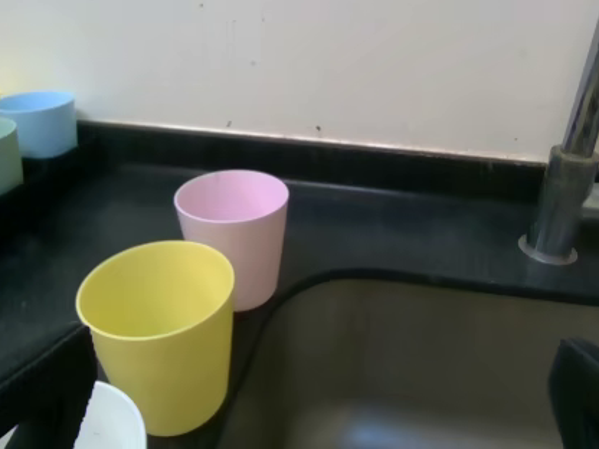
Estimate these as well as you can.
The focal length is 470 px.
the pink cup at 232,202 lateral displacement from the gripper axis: Left by 3.1 in
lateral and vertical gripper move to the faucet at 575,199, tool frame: Right by 7.6 in, down by 4.2 in
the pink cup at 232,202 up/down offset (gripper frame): Down by 4.1 in
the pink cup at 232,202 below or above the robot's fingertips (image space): Above
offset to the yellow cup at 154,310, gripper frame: Left by 4.0 in, down by 4.5 in, forward by 5.2 in
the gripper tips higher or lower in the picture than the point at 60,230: Lower
